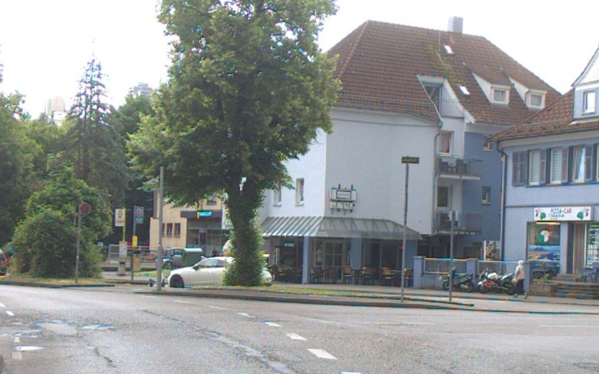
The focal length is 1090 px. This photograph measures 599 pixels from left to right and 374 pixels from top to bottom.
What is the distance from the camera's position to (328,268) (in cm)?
5734

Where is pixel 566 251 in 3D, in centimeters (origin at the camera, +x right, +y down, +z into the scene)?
(1240, 285, 5060)

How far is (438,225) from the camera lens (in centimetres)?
5834

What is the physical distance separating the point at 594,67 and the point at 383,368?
38.7 metres

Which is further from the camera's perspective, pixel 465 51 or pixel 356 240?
pixel 465 51

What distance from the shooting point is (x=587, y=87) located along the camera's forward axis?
50361 mm

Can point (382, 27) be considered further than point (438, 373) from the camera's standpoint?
Yes

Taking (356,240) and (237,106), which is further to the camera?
(356,240)

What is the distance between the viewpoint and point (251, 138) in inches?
1502

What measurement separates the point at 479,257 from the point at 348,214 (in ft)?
29.8

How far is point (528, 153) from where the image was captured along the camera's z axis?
176ft

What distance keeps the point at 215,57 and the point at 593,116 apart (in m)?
22.3

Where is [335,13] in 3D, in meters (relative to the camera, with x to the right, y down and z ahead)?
(1.17, -5.28, 35.31)

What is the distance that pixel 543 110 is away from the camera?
180 ft

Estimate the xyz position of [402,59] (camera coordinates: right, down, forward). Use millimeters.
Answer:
(5854, -6932, 62594)

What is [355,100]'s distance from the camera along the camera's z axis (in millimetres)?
57406

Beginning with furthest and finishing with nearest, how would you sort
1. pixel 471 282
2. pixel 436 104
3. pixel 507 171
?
pixel 436 104, pixel 507 171, pixel 471 282

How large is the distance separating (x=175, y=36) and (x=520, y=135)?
75.1 feet

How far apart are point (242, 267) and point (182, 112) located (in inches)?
245

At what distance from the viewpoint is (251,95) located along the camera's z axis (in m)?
36.1

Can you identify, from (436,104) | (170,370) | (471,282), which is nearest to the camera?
(170,370)

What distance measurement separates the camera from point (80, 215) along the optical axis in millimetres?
40342

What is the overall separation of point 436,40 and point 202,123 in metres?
27.9
